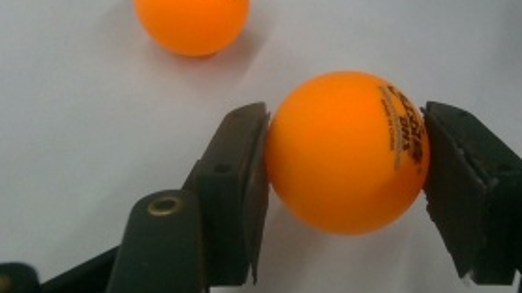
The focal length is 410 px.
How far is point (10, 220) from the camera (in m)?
0.12
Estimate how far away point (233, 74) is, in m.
0.16
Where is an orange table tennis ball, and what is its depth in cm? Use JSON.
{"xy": [346, 143], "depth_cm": 7.4}
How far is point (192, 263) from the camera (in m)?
0.06
